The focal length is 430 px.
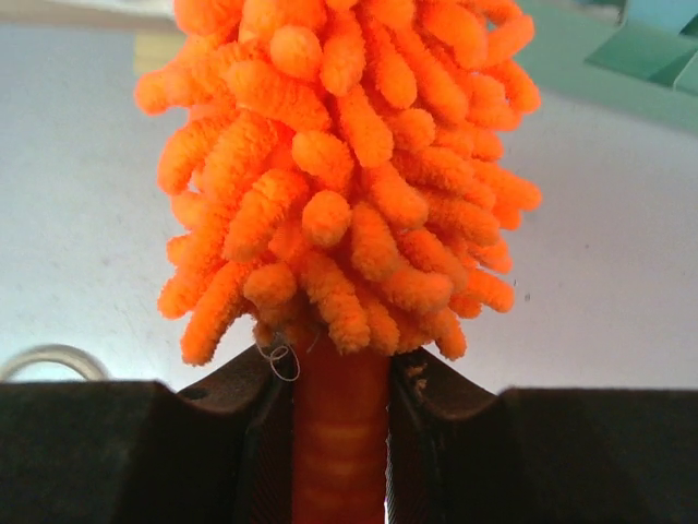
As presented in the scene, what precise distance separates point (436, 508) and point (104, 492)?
0.046 m

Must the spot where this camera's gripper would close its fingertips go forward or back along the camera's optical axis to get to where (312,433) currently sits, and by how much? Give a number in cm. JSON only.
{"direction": "back", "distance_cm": 4.4}

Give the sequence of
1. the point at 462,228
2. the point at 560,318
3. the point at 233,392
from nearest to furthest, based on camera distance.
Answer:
the point at 233,392 < the point at 462,228 < the point at 560,318

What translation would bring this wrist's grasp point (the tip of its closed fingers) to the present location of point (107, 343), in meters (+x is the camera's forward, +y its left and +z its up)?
(0.192, 0.190, -0.044)

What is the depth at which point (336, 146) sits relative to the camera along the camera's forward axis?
0.277 feet

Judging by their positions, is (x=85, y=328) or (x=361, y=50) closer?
(x=361, y=50)

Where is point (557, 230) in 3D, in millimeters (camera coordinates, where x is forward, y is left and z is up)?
(380, -186, 32)

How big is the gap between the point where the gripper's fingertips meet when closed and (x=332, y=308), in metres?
0.060

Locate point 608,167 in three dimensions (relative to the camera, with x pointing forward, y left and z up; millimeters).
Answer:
(388, -236, 90)

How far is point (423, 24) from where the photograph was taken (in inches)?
3.62

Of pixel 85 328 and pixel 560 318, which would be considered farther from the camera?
pixel 560 318

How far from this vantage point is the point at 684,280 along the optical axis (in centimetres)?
38.7

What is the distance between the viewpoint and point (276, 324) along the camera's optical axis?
96 millimetres

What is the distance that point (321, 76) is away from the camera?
82 mm

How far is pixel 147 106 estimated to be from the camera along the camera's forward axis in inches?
3.39

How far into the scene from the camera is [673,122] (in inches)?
15.20

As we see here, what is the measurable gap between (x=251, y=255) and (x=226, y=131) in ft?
0.083

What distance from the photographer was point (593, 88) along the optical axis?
36.8cm

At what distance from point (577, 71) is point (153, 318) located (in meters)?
0.400

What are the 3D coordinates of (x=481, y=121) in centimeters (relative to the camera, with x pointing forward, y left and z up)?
(10.6, -3.3, 3.6)

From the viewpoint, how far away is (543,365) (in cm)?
37.1

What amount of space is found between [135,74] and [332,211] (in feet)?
1.171

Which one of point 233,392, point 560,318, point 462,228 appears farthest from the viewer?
point 560,318

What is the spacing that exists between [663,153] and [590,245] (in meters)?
0.114

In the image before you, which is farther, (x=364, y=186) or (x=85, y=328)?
(x=85, y=328)

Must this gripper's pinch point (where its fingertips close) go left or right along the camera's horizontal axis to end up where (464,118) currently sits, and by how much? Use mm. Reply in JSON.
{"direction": "right", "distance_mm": 28}

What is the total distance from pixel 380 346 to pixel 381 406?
1.8cm
